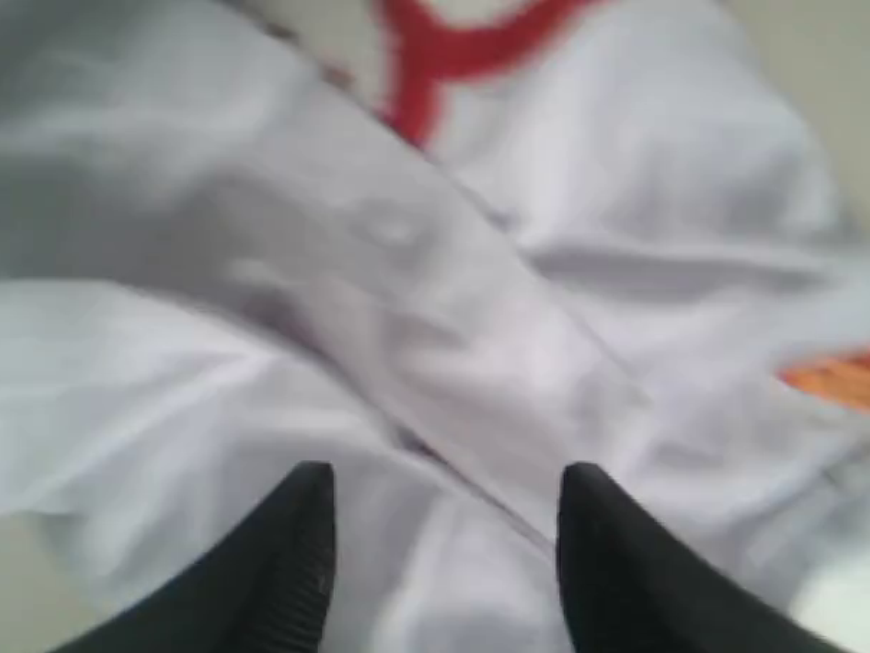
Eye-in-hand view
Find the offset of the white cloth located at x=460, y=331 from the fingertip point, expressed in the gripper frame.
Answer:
right 0.006 m / up 0.003 m / forward 0.074 m
